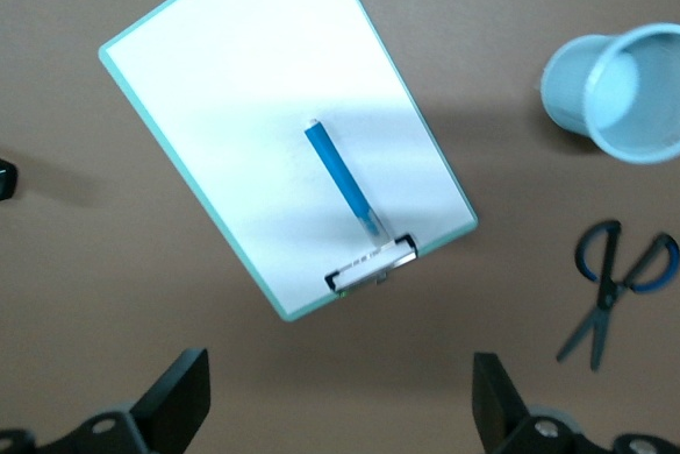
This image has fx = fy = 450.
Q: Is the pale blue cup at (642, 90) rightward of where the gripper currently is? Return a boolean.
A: True
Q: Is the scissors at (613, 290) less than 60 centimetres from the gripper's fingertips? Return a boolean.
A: True
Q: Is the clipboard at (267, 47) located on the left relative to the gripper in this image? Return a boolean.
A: True
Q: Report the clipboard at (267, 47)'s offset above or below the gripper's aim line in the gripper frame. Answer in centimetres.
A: 16.5 up
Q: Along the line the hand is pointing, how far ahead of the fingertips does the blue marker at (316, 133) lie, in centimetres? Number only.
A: 24.4
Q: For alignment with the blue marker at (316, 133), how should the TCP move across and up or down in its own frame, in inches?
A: 1.5 to the left, 3.6 up
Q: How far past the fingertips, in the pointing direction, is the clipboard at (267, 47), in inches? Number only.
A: 9.7
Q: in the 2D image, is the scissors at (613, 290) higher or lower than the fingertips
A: Higher
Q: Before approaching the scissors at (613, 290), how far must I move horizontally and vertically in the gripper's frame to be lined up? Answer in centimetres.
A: 24.7 to the right, 6.1 down
